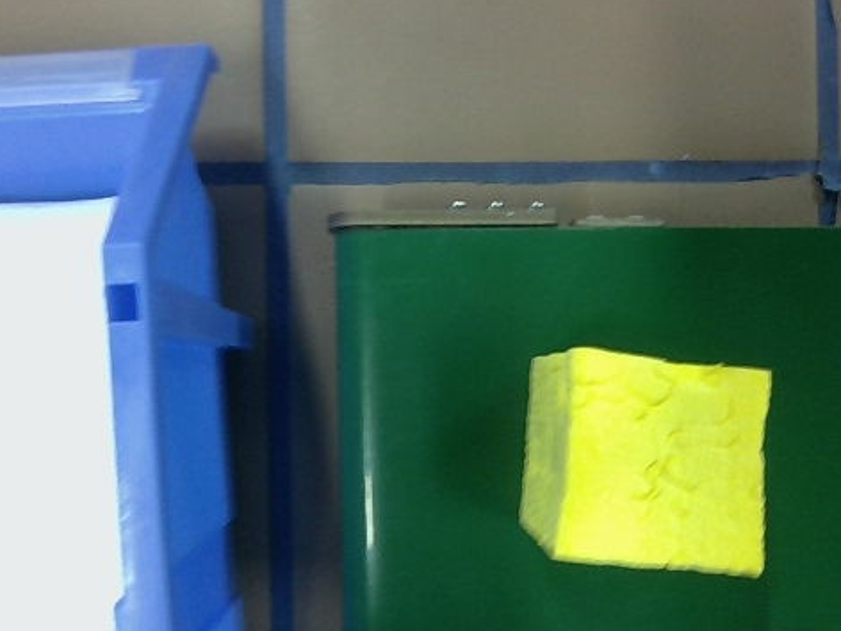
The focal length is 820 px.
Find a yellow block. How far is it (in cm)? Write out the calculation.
Location: (644, 475)
Opposite edges: (526, 450), (764, 470)
Apparent span = √((764 - 526)² + (470 - 450)²) = 239 px
True span ≈ 7.7 cm
Distance from the camera = focal length × true span / apparent span = 820 × 7.7 / 239 = 26.4 cm
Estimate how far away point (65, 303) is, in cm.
32.3
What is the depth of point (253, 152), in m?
0.354
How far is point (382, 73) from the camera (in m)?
0.354
